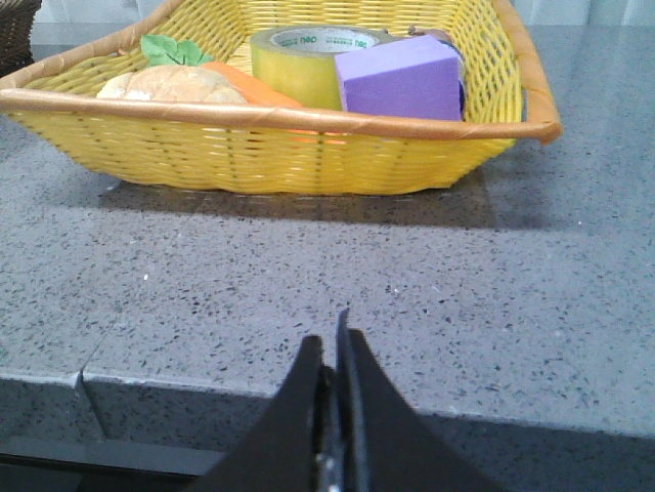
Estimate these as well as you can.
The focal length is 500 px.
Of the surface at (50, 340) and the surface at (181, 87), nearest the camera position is the surface at (50, 340).
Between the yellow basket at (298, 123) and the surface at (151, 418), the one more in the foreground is the surface at (151, 418).
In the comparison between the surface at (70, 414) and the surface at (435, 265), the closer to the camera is the surface at (70, 414).
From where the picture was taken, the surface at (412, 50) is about 285 mm away.
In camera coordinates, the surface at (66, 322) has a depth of 216 mm.
